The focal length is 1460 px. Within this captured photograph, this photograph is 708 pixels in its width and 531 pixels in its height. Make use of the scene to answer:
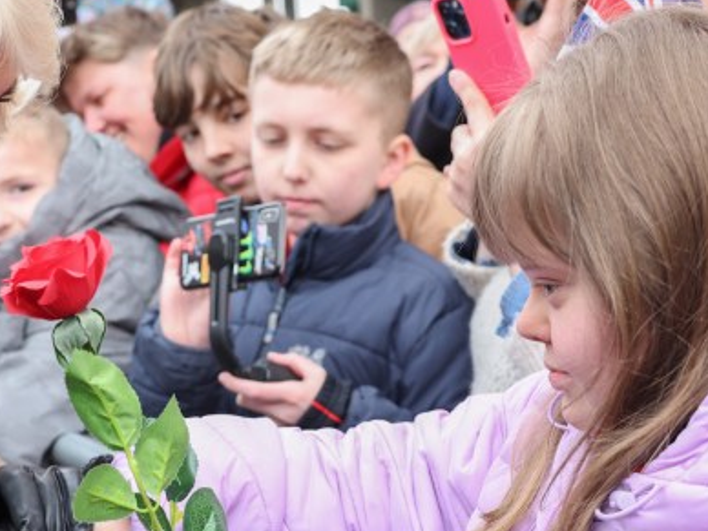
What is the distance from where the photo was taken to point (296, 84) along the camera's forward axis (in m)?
3.24

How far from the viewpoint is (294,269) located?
2991 millimetres

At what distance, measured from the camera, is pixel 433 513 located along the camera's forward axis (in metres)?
1.93

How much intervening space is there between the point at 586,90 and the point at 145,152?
126 inches

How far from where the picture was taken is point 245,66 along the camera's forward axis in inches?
149

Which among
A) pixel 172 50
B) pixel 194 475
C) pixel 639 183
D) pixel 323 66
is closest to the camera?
pixel 639 183

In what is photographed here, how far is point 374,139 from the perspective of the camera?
323 centimetres

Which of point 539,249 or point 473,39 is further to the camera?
point 473,39

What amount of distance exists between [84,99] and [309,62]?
58.1 inches

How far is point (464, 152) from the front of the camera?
8.30 ft

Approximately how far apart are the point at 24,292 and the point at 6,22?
0.39 metres

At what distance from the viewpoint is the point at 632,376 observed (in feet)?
4.81

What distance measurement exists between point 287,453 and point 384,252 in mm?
1086

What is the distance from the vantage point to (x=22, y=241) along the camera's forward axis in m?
3.61

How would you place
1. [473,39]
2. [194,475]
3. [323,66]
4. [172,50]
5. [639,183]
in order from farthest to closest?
[172,50]
[323,66]
[473,39]
[194,475]
[639,183]

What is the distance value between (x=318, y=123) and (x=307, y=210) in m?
0.20

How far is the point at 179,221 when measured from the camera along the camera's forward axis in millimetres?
3619

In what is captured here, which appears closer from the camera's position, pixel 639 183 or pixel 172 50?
pixel 639 183

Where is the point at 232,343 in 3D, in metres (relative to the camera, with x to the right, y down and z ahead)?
(-0.22, 0.14, 2.68)

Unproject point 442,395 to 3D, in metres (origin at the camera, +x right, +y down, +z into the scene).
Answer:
(0.17, 0.25, 2.83)

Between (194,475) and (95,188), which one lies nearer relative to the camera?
(194,475)

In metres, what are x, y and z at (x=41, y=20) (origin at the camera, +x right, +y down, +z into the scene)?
(-0.43, -0.33, 2.02)

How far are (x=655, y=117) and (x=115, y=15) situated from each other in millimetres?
3350
